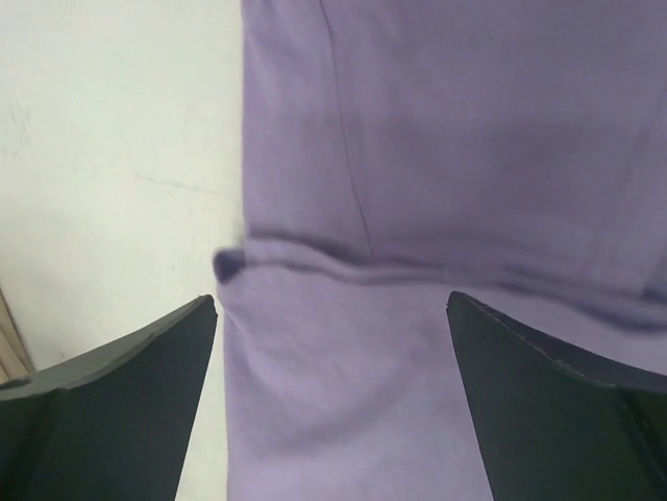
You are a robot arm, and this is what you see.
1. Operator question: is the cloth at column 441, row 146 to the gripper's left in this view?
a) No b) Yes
a
